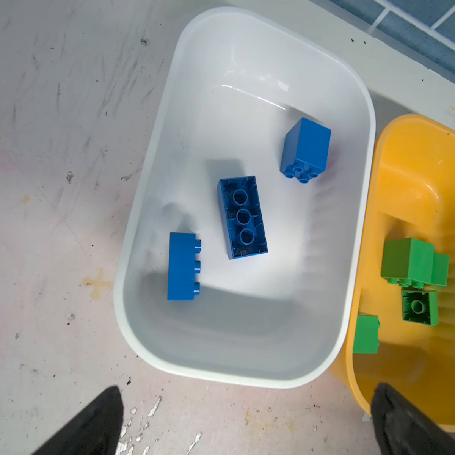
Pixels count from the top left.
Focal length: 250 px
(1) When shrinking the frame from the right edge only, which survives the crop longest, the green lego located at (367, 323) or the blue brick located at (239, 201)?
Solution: the blue brick
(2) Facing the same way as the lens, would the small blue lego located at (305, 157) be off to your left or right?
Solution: right
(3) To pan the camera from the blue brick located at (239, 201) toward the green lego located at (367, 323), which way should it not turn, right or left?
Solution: left
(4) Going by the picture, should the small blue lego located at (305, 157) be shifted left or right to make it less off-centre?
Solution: left
